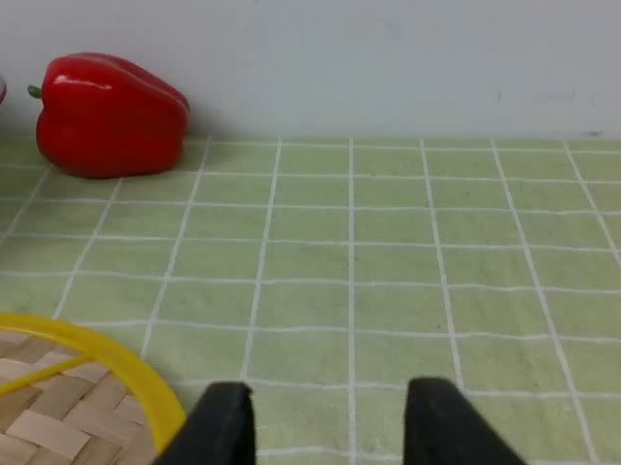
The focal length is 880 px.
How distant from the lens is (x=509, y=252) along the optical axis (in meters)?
0.48

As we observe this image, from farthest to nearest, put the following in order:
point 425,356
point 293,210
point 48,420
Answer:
point 293,210 > point 425,356 > point 48,420

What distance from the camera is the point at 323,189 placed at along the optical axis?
545mm

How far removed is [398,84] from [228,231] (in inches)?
6.75

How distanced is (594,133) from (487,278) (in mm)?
204

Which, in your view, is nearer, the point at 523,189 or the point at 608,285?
the point at 608,285

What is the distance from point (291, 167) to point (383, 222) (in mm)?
90

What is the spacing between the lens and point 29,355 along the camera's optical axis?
1.248ft

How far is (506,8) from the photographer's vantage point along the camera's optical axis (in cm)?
56.5

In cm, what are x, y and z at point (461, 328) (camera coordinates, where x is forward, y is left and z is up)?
(42.6, -7.3, -4.6)

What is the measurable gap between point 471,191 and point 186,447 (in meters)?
0.46

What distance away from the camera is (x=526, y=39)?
57.8 centimetres

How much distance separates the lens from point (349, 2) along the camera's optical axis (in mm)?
563

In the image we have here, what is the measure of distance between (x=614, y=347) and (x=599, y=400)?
0.04 meters

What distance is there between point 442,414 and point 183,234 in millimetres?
408

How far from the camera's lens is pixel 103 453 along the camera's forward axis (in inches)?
13.01

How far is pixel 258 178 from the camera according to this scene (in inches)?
21.99

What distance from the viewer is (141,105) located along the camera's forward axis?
21.55 inches

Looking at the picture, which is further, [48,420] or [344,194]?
[344,194]

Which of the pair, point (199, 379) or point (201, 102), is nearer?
point (199, 379)

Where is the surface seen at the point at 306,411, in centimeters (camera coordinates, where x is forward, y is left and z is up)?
(37.8, 0.2, -7.6)

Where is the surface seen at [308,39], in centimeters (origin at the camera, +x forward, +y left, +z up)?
(57.6, 0.1, 12.7)

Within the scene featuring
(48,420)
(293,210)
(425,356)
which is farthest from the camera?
(293,210)
